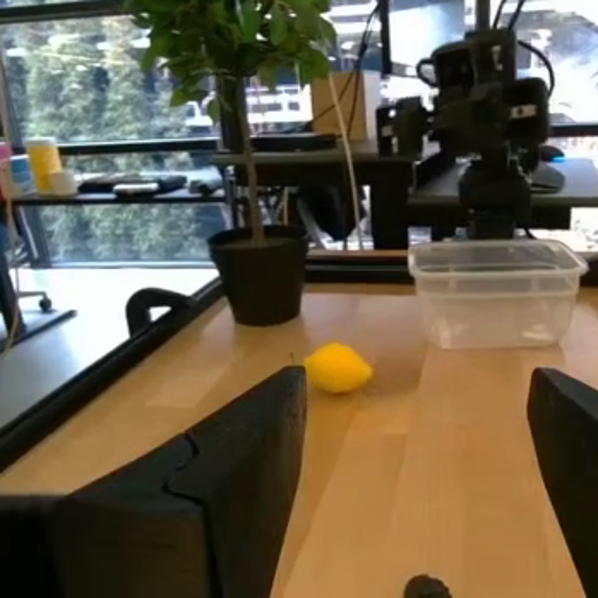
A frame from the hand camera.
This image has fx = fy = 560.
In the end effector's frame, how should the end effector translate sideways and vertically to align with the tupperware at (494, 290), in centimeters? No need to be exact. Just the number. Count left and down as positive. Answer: [-10, 12]
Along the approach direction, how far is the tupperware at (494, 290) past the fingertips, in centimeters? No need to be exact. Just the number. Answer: 40
